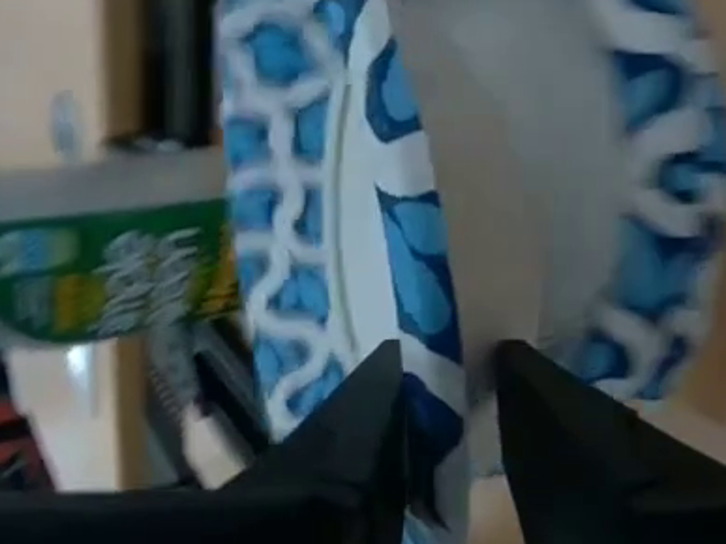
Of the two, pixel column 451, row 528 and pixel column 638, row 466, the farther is pixel column 451, row 528.
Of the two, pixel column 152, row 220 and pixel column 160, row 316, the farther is pixel column 160, row 316.
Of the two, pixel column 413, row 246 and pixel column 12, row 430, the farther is pixel column 12, row 430.
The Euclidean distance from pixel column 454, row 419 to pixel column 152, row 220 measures 208 mm.
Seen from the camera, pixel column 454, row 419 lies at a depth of 85 mm.
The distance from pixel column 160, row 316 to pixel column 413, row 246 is 249 mm.
